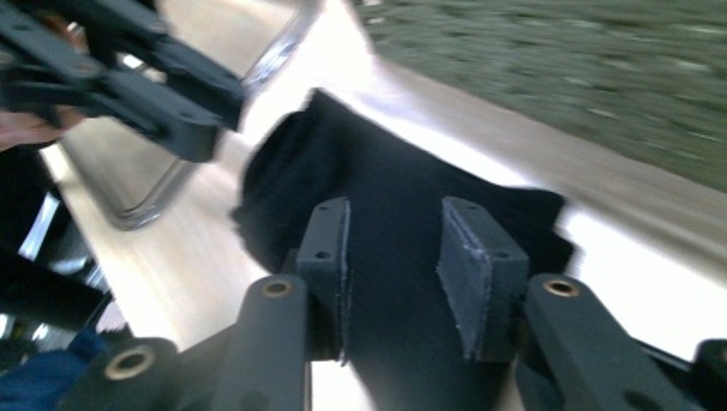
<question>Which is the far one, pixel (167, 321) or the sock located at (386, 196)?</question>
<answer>Pixel (167, 321).</answer>
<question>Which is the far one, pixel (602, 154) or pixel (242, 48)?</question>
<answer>Pixel (242, 48).</answer>
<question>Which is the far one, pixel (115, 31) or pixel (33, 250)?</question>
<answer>Pixel (33, 250).</answer>
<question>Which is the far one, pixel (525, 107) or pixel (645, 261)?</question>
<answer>Pixel (525, 107).</answer>
